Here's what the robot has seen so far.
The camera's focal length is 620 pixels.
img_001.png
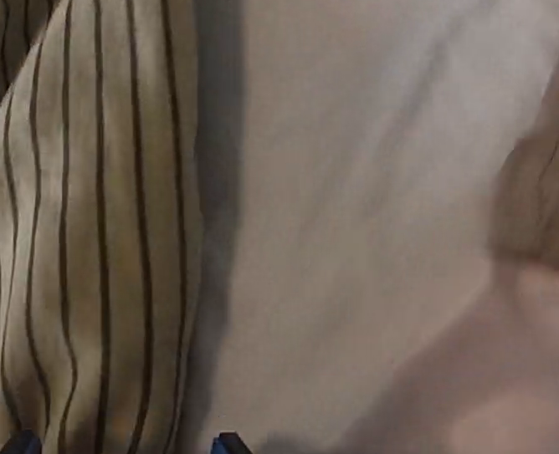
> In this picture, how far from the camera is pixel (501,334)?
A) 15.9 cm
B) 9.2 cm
A
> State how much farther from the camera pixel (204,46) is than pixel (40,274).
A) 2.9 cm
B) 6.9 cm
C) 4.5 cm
C
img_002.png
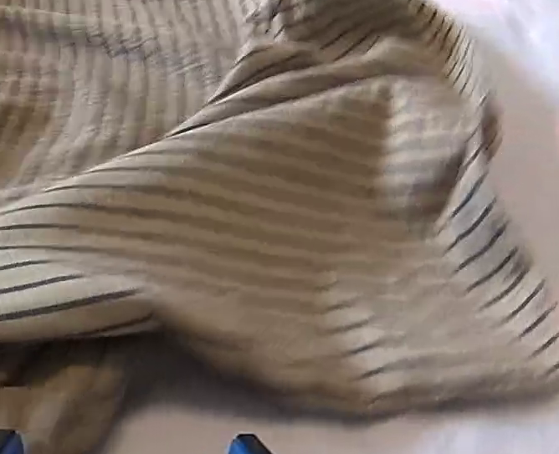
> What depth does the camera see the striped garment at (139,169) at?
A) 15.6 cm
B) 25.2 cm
B
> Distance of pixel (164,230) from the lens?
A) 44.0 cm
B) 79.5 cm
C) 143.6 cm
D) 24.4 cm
D
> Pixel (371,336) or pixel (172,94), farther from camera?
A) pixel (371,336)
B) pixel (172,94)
B
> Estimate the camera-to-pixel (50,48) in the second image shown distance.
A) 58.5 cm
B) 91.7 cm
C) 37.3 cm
C
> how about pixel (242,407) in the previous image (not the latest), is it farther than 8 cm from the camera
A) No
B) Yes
B
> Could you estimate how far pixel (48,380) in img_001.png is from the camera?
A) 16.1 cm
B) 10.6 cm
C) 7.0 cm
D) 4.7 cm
A
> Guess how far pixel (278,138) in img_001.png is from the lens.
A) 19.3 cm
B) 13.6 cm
A
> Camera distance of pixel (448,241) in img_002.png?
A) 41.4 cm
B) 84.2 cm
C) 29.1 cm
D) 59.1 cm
C
